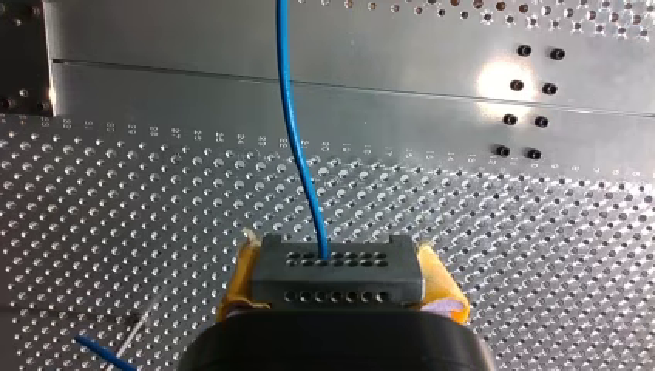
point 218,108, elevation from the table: 0.0 cm
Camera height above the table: 43.1 cm
